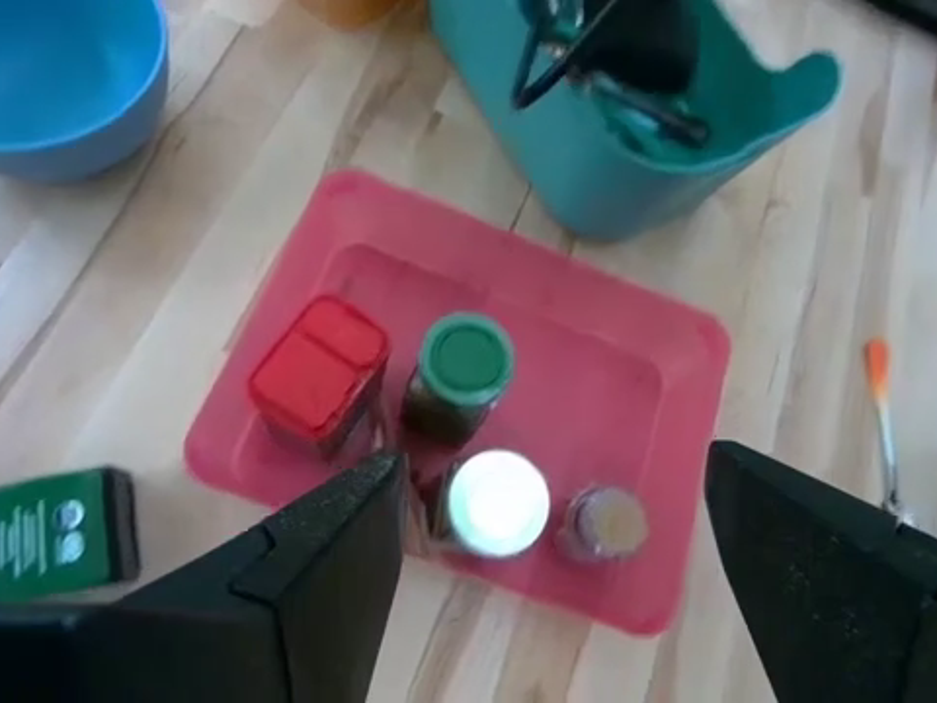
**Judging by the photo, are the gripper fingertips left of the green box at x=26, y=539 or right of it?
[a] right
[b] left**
[a]

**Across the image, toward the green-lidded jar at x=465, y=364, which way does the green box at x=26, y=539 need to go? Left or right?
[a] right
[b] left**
[a]

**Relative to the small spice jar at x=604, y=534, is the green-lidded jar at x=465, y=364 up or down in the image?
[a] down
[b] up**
[b]

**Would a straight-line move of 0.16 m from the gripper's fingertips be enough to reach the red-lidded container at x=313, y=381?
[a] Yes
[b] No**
[b]

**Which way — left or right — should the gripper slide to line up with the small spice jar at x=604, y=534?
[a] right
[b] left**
[a]

